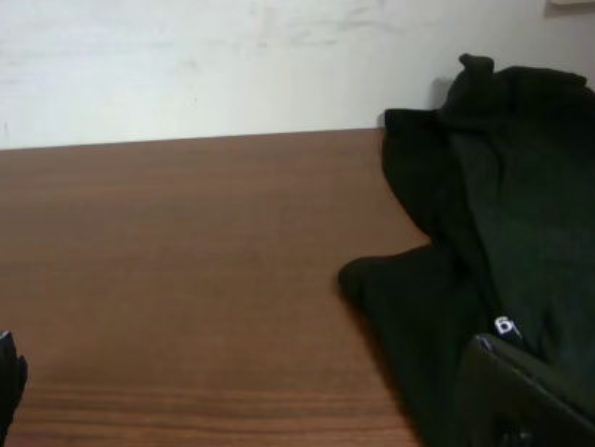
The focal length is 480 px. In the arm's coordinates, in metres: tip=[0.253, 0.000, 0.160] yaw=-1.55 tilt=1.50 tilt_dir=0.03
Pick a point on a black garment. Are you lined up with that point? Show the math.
Black garment: at (562, 218)
Spot straight below the gripper: below the picture
Offset right in the picture ~ 0.246 m
Offset up in the picture ~ 0.256 m
Picture right, in the arm's axes = (cos(yaw), sin(yaw)) = (cos(-1.55), sin(-1.55)) = (0.021, -1.000)
Picture up, in the arm's axes = (-sin(yaw), cos(yaw)) = (1.000, 0.021)
Move = offset right * picture right + offset up * picture up = 0.246 * (0.021, -1.000) + 0.256 * (1.000, 0.021) = (0.261, -0.241) m
Goal = tip + move = (0.253, 0.000) + (0.261, -0.241) = (0.514, -0.241) m
Distance to move = sqrt(0.261**2 + (-0.241)**2) = 0.355 m
Lined up (within 0.02 m)? 0.355 >= 0.02, so no
